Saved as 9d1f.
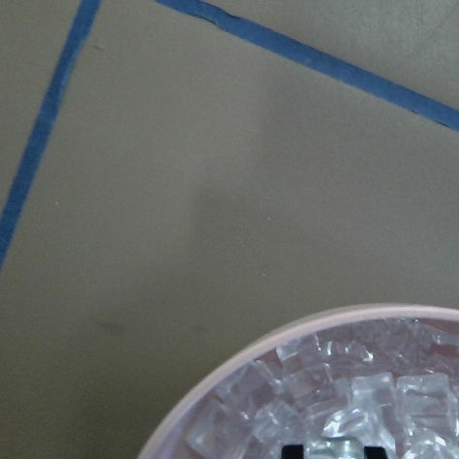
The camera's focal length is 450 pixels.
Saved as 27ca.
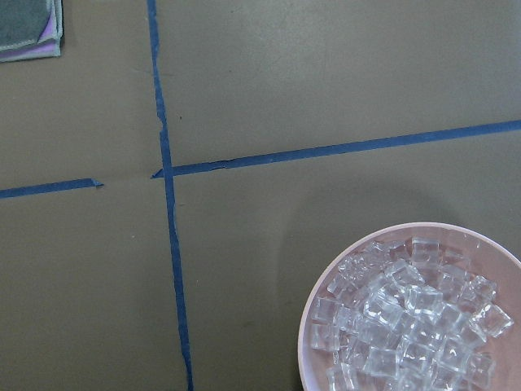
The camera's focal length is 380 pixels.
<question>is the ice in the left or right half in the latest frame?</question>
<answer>Right</answer>
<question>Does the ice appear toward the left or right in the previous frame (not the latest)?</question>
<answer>Right</answer>
